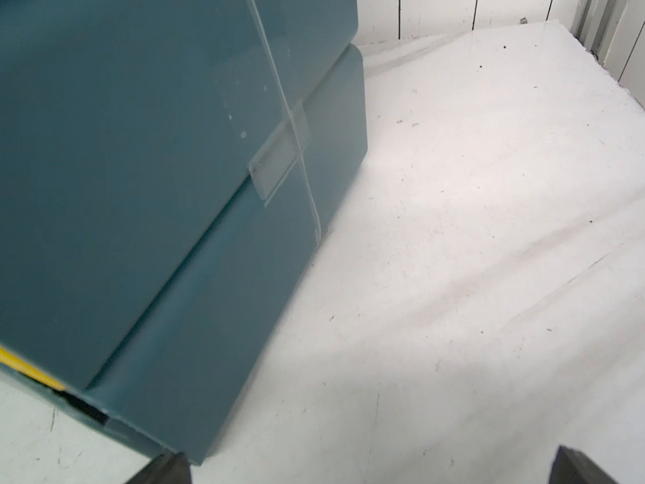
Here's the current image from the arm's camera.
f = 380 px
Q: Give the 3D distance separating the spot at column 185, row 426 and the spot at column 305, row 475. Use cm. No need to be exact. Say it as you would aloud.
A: Five centimetres
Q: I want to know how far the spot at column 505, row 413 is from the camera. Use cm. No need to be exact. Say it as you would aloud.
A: Sixteen centimetres
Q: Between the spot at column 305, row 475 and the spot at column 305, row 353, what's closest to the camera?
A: The spot at column 305, row 475
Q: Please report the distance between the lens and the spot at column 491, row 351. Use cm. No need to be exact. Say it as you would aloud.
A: Seventeen centimetres
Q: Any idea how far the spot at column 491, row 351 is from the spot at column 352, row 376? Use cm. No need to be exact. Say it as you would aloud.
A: Seven centimetres
